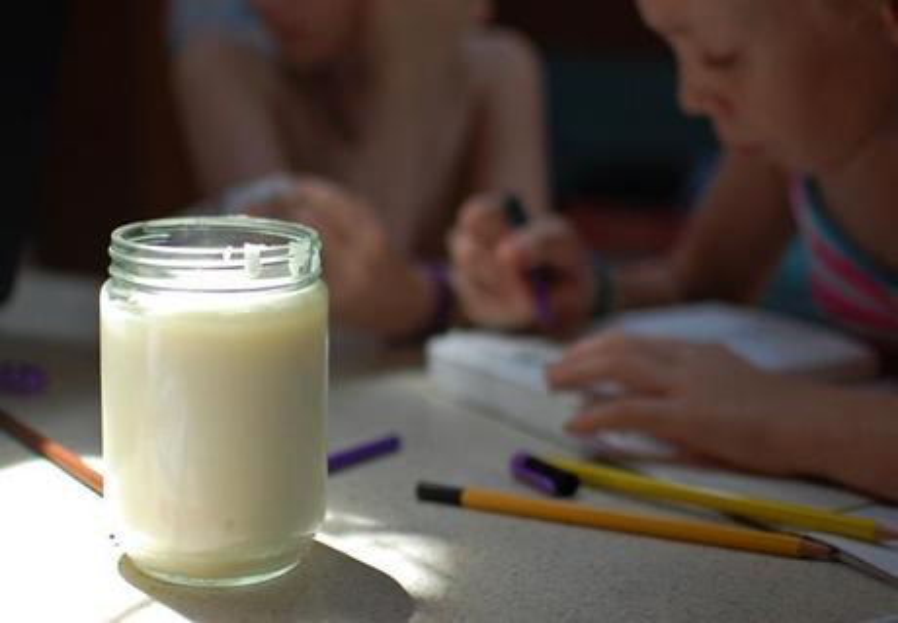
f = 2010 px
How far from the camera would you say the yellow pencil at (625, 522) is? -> 76.5 cm
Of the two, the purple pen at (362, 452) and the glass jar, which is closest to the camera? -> the glass jar
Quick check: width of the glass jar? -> 7.6 cm
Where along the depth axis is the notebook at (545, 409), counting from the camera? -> 88.2 cm
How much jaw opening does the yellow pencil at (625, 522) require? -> 0.6 cm
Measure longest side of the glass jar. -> 12.7 cm
